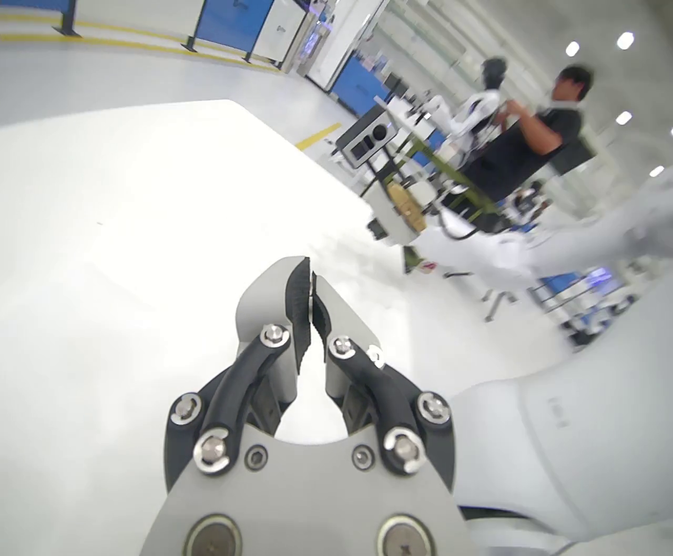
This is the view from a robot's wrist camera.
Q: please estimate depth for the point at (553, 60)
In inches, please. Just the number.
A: 141.9
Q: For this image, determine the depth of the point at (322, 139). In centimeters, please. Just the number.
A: 328.5
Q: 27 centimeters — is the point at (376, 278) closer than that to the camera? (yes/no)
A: No.
